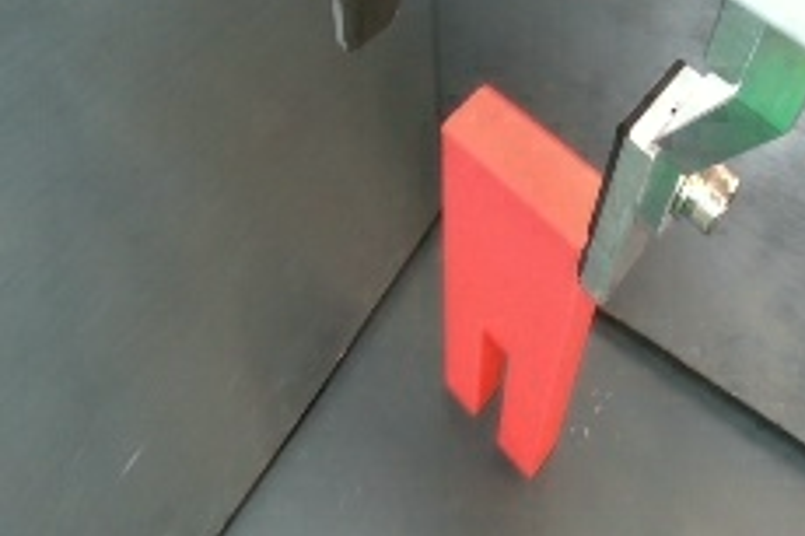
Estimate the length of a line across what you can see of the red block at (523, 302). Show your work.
True size ≈ 15.5 cm
Edges: (520, 109), (526, 474)
Size in pixels = sqrt((526 - 520)^2 + (474 - 109)^2) = 365 px
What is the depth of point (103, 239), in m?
0.245
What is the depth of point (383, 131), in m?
0.338
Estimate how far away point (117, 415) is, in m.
0.246
